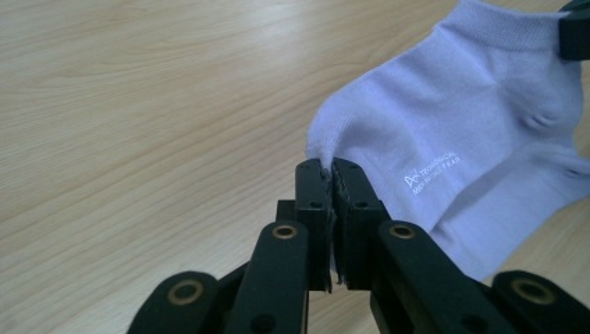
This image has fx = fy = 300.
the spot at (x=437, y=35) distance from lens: 0.153 m
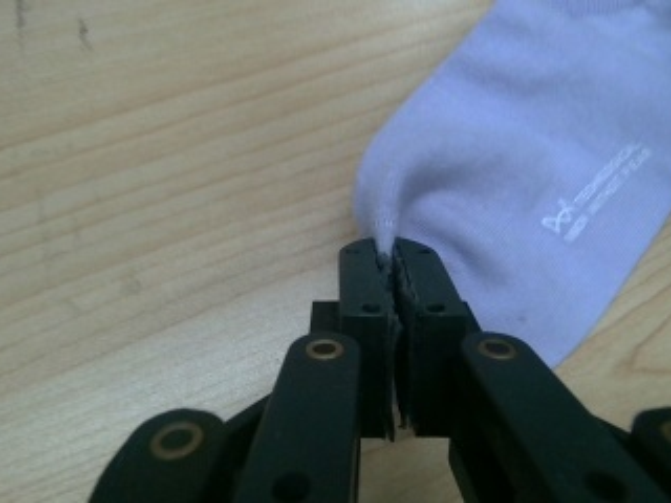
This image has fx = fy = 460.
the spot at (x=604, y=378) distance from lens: 0.117 m
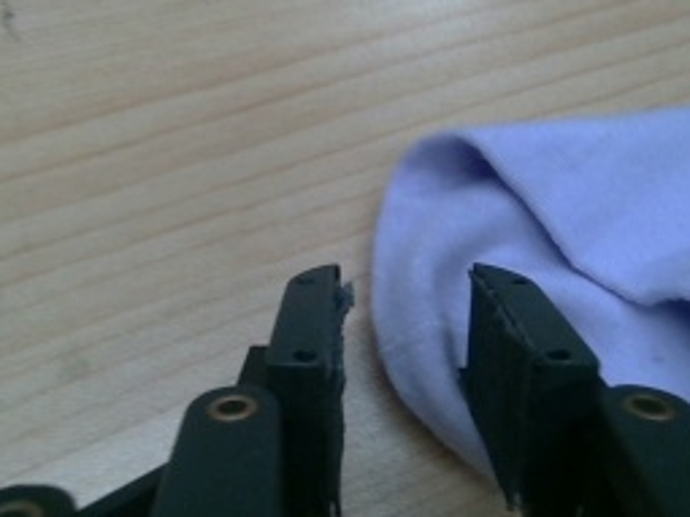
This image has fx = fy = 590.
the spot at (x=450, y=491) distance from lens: 0.108 m
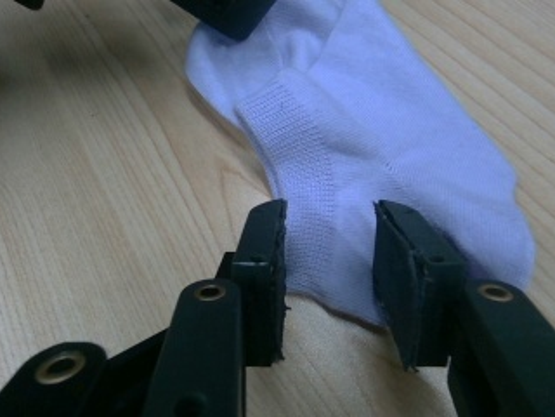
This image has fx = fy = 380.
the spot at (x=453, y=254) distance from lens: 0.069 m
